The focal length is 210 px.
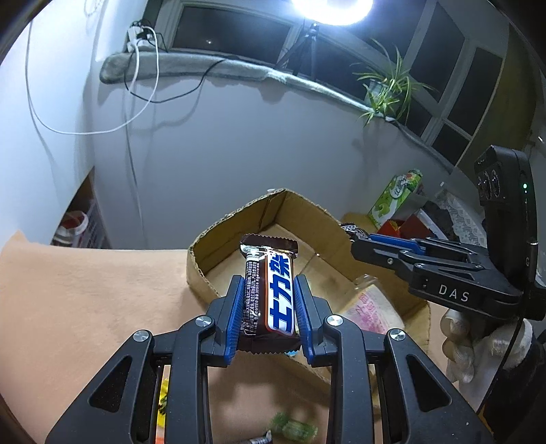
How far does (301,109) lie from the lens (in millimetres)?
506

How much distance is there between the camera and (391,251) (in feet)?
0.470

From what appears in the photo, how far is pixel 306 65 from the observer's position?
462 mm

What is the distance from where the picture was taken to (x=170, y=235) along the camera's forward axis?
2.406 feet

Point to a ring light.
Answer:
(330, 8)

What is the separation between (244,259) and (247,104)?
0.416m

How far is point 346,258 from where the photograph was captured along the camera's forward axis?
0.265 m

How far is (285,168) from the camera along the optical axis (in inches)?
25.22

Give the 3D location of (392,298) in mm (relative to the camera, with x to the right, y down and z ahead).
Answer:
(172, 99, 243)

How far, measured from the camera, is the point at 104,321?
140mm

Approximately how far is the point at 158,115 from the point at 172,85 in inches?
3.42

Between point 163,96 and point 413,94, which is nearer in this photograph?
point 163,96

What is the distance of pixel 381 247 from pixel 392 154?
2.390 ft

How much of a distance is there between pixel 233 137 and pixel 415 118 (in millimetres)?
1823

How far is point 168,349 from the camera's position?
6.2 cm

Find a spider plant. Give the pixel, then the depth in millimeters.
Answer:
(389, 91), 455 millimeters

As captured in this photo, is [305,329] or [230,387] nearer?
[305,329]

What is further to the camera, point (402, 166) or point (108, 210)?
point (402, 166)

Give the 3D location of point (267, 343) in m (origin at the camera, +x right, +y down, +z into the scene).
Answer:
(-0.001, 0.059, 0.094)
